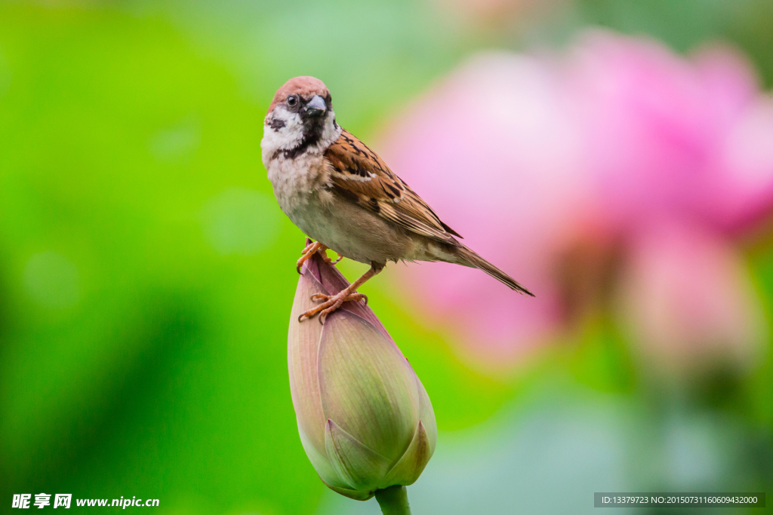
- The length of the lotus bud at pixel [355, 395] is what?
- 0.088 m
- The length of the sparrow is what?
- 0.143 m
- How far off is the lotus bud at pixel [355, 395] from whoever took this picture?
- 0.243 m
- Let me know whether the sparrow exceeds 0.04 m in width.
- yes
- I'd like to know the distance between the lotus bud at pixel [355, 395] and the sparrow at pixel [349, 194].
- 0.101 m
